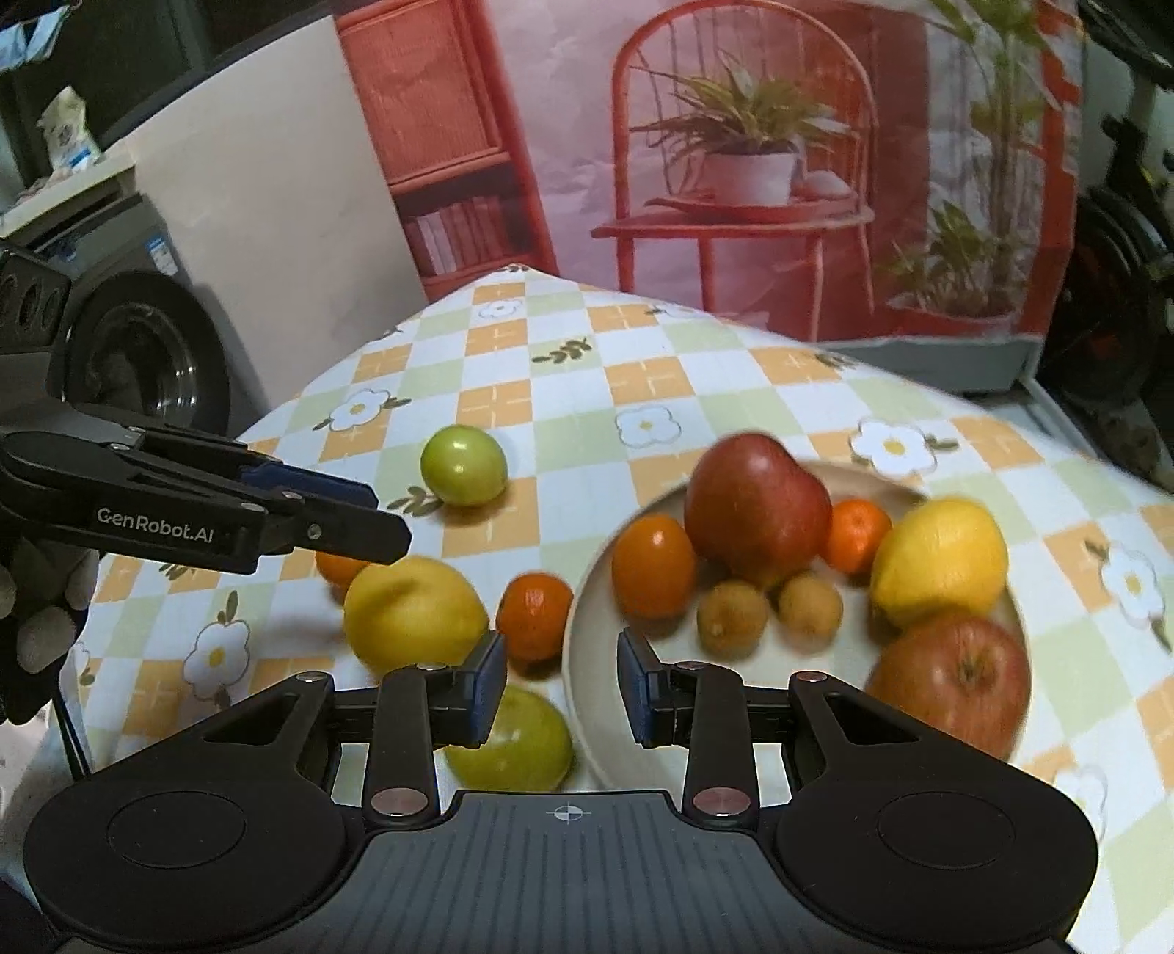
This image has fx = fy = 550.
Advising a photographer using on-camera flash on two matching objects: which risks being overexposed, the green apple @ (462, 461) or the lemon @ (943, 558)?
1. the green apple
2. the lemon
2
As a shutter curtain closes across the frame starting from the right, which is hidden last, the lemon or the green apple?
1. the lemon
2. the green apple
2
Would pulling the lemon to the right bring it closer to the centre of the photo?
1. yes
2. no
2
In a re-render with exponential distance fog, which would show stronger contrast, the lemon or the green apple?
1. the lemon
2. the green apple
1
